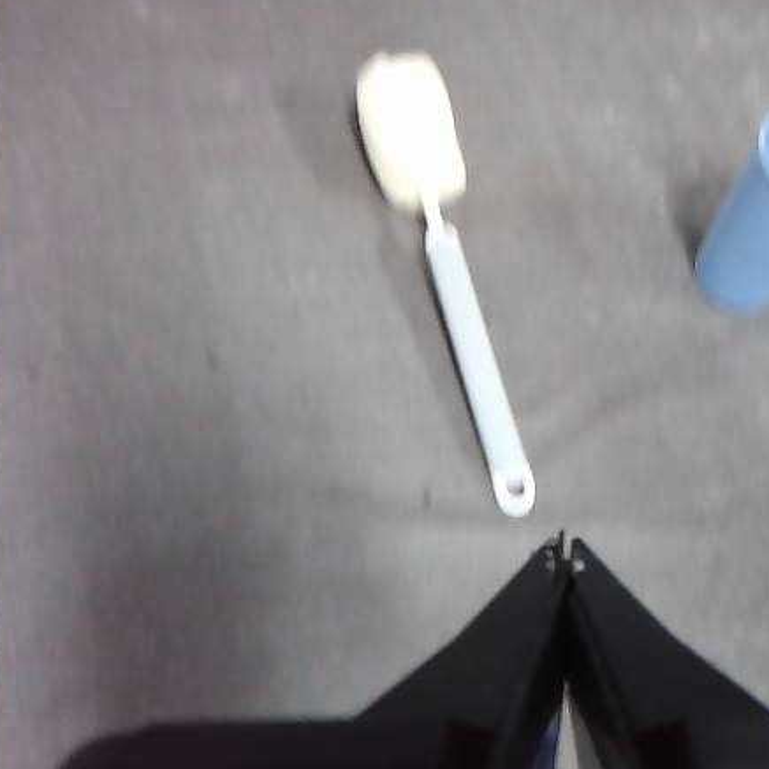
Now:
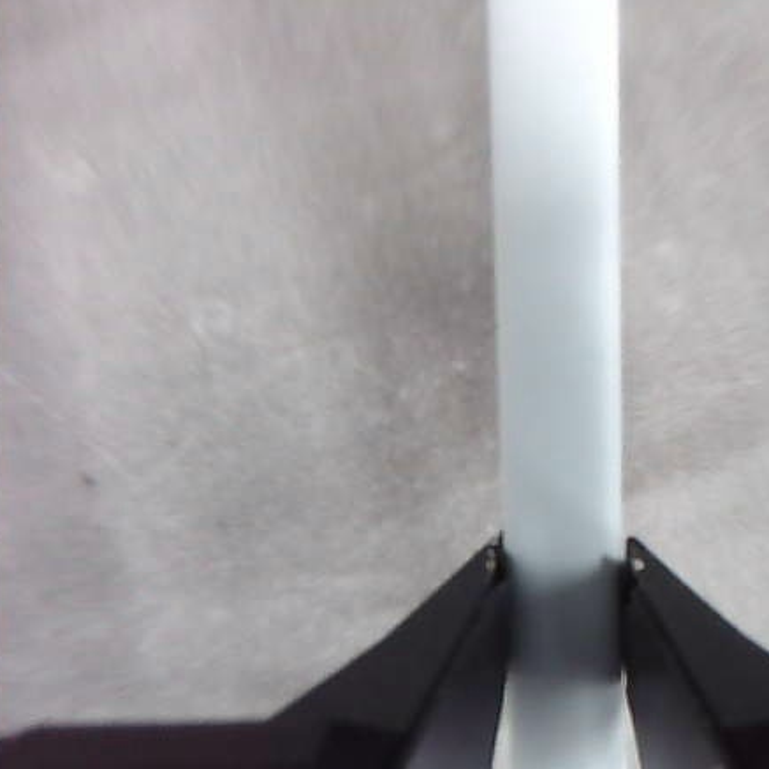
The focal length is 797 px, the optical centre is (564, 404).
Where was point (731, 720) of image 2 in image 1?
on the gripper
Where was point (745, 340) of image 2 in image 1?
[633, 348]
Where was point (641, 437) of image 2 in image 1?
[572, 392]
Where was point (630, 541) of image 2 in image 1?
on the gripper
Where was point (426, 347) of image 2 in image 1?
[439, 323]
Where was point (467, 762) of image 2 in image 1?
on the gripper
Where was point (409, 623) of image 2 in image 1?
on the gripper
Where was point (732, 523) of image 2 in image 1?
[627, 446]
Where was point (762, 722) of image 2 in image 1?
on the gripper
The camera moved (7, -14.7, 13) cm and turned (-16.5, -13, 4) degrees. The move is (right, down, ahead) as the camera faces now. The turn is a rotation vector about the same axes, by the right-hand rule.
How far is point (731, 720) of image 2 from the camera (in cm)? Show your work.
Same point in image 1: it moves with the camera, so can't triangulate
Depth ≈ 7.8 cm
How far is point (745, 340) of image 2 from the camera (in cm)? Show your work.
Same point in image 1: (633, 348)
Lens distortion: small
Without the rotation = (633, 348) rotated by (16.5, 13, -4) degrees = (821, 84)
Disparity in y = 84 − 340 = -256 px
Pixels from centre = 84 − 404 = -320 px
Depth = (focal length × move down − pixels from centre × move ahead) ÷ disparity = (797 × (-14.7) − (-320) × 13) ÷ (-256) = (-11715.9 − (-4160)) ÷ (-256) = -7555.9 ÷ (-256) = 29.5 cm
